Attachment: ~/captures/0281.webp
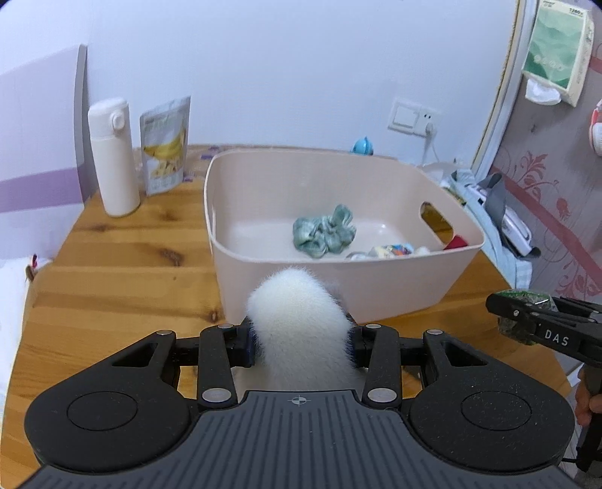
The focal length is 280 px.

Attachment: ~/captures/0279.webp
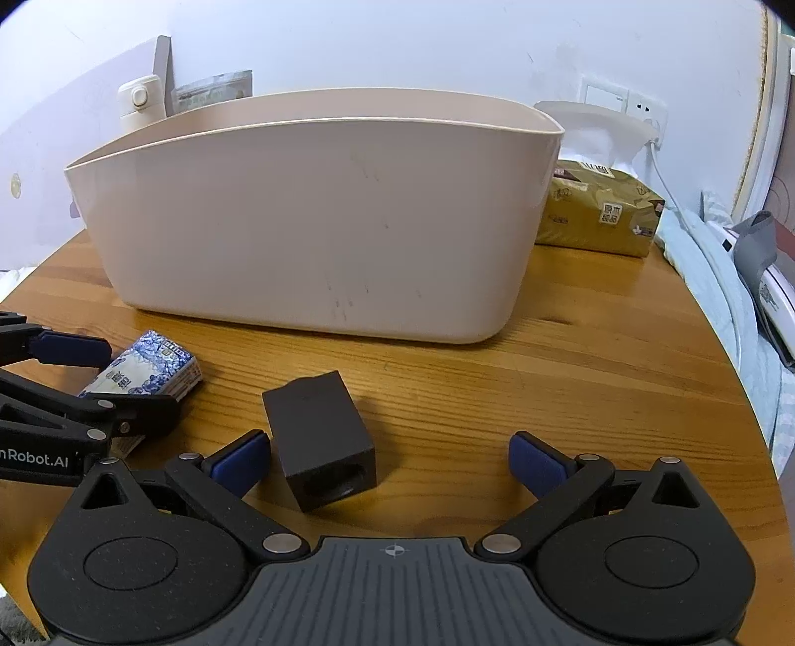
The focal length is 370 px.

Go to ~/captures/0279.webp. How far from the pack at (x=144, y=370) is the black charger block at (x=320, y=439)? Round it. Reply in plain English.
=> Measured in 3D, the distance from the black charger block at (x=320, y=439) to the pack at (x=144, y=370) is 11 centimeters.
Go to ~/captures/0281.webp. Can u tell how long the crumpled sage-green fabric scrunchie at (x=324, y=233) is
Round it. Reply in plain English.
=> Measured end to end, the crumpled sage-green fabric scrunchie at (x=324, y=233) is approximately 8 centimeters.
